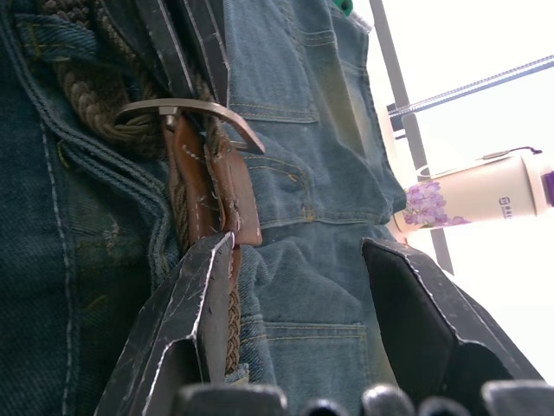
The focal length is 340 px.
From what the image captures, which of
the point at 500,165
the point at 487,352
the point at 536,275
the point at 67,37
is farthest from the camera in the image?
the point at 536,275

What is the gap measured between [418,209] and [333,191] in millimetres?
216

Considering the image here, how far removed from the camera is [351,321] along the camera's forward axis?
0.836ft

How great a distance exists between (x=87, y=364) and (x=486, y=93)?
0.773 metres

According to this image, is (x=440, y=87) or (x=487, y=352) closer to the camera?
(x=487, y=352)

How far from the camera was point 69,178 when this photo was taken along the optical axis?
0.332ft

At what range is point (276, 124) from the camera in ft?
0.790

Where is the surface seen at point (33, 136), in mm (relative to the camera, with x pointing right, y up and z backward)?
(-71, 20, -98)

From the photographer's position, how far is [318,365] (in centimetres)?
21.3

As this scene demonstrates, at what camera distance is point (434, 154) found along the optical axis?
27.67 inches

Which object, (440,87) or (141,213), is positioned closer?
(141,213)

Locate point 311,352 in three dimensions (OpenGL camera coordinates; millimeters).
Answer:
(21, -91, -208)

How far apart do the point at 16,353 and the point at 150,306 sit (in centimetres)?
4.5

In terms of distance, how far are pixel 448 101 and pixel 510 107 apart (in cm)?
10.9

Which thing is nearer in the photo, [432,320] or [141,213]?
[432,320]

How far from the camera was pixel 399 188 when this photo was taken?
455mm

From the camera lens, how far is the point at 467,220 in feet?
1.416

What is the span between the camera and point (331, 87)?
34.7 centimetres

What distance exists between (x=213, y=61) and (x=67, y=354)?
9.5 cm

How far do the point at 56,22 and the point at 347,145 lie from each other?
27.7 cm

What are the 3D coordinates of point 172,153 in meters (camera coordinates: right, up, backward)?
(-0.032, 0.015, -0.104)

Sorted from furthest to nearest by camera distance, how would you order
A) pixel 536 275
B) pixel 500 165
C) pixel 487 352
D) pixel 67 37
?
pixel 536 275, pixel 500 165, pixel 67 37, pixel 487 352

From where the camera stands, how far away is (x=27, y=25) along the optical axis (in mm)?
96
